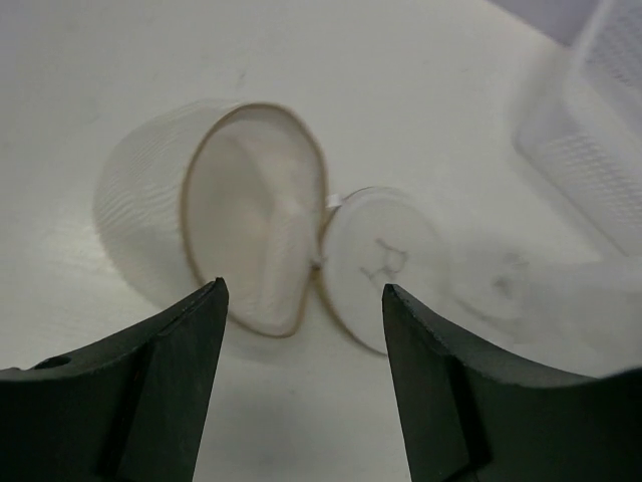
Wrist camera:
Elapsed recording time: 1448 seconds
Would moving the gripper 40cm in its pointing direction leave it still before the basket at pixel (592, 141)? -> no
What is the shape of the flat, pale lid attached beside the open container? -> The lid is round.
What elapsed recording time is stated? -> The stated elapsed recording time is 1448 seconds.
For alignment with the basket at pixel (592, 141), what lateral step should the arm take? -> 27.6cm to the right.
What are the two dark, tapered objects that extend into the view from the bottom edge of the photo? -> Gripper fingers
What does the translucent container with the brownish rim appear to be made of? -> It appears to be made of thin, translucent plastic or mesh.
